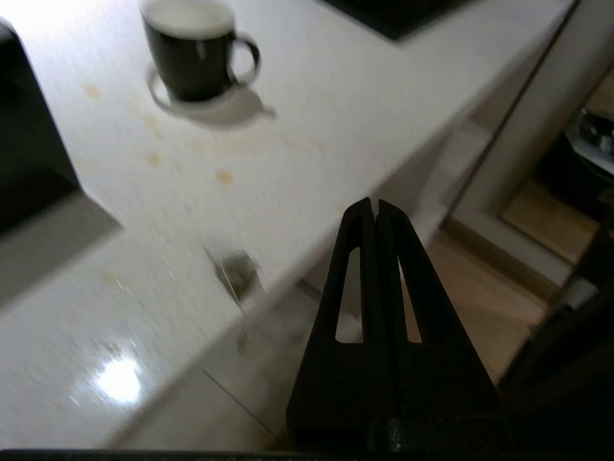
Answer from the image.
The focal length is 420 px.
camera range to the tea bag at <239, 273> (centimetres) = 36.3
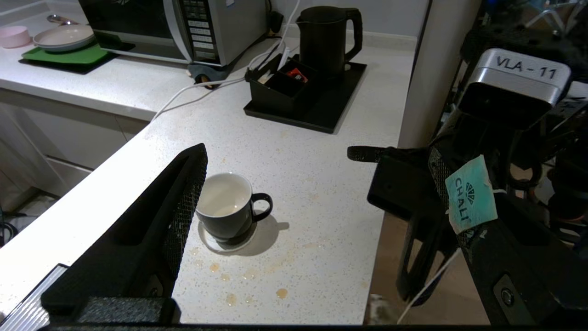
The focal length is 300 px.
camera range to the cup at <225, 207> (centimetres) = 46.0
